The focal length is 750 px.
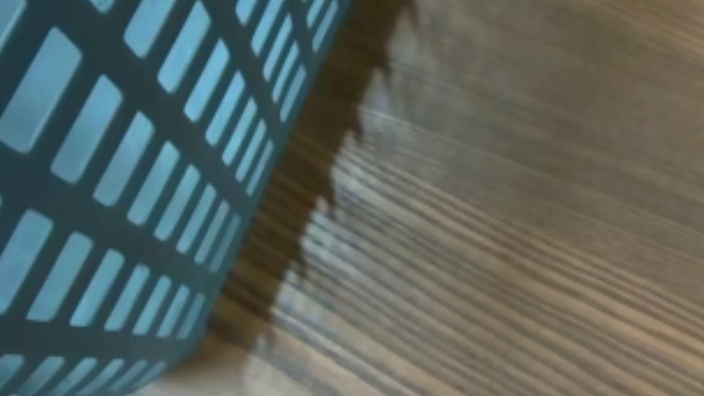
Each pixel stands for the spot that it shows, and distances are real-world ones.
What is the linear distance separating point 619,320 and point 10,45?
278 millimetres

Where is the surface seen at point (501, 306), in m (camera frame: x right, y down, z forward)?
(0.072, 0.052, 0.355)

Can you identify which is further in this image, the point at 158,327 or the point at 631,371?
the point at 631,371

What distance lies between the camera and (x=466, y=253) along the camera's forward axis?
0.366 meters

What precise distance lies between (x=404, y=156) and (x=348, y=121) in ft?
0.114

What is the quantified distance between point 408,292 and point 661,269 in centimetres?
12.4

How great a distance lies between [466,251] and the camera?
367mm

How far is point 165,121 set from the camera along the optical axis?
0.237m

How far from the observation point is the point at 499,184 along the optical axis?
374 mm

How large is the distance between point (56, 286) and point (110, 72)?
0.059 metres

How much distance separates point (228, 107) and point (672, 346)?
22.5cm

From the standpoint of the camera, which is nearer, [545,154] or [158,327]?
[158,327]

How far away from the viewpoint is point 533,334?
0.348 meters

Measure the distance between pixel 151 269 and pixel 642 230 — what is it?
22.5cm

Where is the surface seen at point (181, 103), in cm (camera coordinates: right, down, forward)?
(-4.9, -2.8, 24.2)

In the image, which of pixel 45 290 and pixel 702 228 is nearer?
pixel 45 290

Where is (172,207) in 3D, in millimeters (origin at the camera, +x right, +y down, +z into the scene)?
(-58, 4, 265)

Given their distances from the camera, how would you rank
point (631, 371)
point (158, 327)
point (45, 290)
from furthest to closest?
point (631, 371) > point (158, 327) > point (45, 290)

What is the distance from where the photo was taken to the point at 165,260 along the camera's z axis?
27.7 cm

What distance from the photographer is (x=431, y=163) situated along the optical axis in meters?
0.383

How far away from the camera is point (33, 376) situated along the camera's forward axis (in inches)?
8.82

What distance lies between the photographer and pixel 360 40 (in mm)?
411

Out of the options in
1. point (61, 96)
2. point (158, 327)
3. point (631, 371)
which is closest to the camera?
point (61, 96)
